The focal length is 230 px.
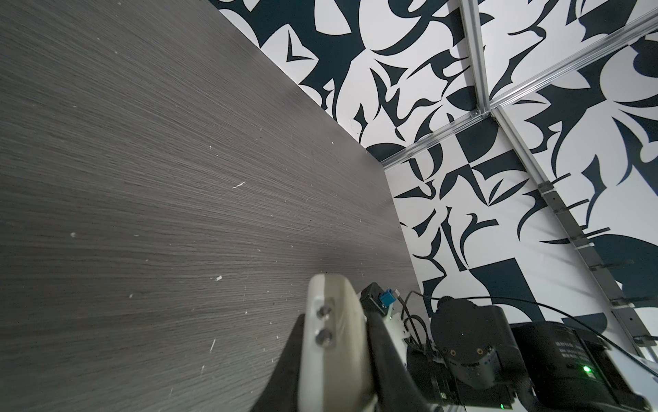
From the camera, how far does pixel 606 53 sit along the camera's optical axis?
2.294ft

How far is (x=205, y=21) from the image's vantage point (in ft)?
1.249

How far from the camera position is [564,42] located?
0.679 m

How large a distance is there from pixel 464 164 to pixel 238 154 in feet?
2.648

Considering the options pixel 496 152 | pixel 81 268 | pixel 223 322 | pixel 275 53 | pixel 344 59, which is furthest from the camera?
pixel 496 152

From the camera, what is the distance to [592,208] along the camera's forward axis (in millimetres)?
634

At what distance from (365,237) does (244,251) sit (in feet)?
1.157

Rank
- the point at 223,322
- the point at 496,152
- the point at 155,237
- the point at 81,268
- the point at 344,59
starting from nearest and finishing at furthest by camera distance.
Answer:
the point at 81,268, the point at 155,237, the point at 223,322, the point at 344,59, the point at 496,152

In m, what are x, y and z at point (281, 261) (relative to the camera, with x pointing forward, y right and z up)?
(0.324, -0.079, -0.085)

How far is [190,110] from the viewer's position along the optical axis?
292mm

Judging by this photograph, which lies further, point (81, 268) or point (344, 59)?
point (344, 59)

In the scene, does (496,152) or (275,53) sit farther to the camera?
(496,152)

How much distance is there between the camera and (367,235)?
0.594 meters

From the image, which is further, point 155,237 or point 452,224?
point 452,224

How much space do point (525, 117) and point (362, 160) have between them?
56.6 cm

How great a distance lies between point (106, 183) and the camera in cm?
19.6

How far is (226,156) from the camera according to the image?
313 mm

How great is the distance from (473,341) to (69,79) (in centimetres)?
41.8

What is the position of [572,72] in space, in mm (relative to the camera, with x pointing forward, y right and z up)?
(739, 757, 374)

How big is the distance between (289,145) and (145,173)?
257 millimetres

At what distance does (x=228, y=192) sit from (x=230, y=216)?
3.2 centimetres

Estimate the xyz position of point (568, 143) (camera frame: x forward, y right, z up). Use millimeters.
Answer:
(699, 702, 151)

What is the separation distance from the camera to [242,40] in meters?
0.452
